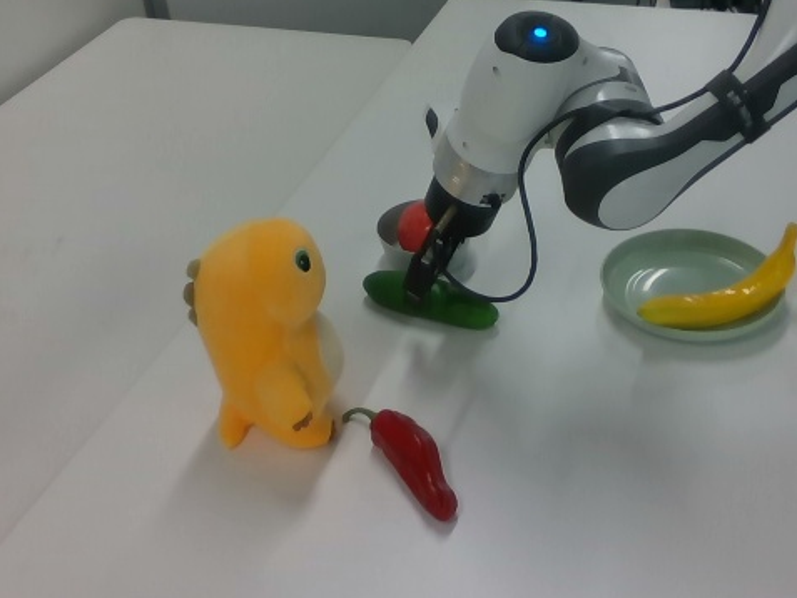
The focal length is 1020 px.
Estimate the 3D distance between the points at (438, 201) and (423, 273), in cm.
7.6
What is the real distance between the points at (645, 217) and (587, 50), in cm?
15.3
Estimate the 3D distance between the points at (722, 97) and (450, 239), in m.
0.308
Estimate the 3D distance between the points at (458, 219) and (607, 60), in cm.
20.8
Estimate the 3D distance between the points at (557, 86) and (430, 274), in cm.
24.4
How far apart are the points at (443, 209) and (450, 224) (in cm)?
1.8
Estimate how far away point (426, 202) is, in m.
1.022
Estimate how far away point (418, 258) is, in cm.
101.6
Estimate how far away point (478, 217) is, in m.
0.998
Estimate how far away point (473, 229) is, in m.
1.010
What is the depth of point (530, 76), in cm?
85.6
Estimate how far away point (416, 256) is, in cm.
101.6
